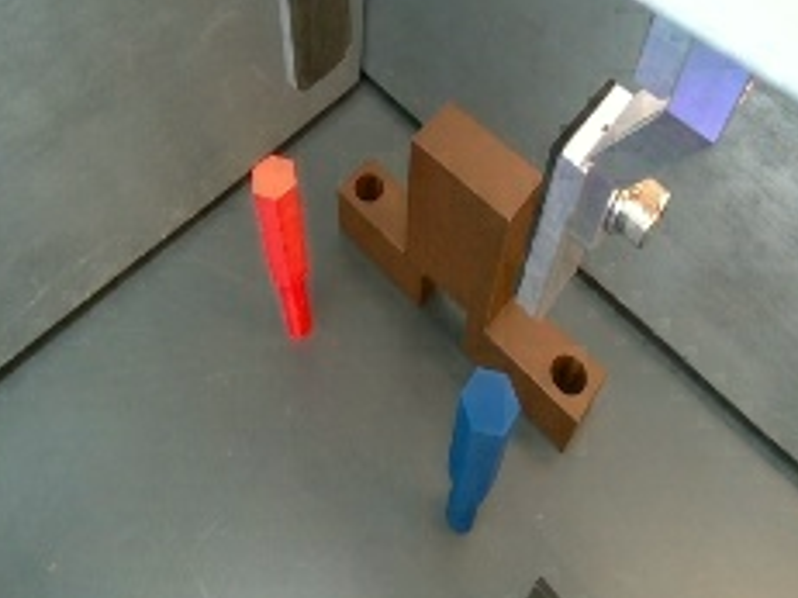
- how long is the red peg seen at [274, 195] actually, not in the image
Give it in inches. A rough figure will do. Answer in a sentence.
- Taking its longest dimension, the red peg seen at [274, 195] measures about 4 in.
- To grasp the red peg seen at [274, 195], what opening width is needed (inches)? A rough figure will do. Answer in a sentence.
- The real-world width of the red peg seen at [274, 195] is close to 1 in.
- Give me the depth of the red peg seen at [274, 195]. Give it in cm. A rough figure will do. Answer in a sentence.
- The camera is separated from the red peg seen at [274, 195] by 25 cm.
